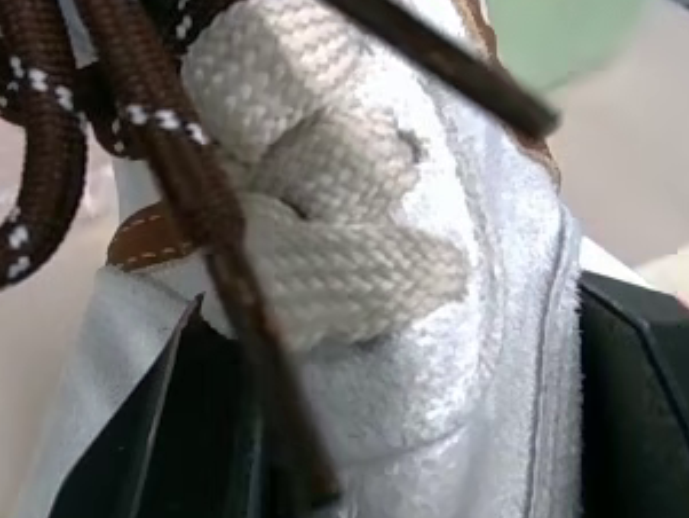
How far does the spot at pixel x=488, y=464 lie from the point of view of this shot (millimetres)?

69

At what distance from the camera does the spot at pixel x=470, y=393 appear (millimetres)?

65

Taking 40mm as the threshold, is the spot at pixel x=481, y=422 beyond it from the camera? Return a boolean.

True

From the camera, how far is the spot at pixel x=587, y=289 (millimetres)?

81

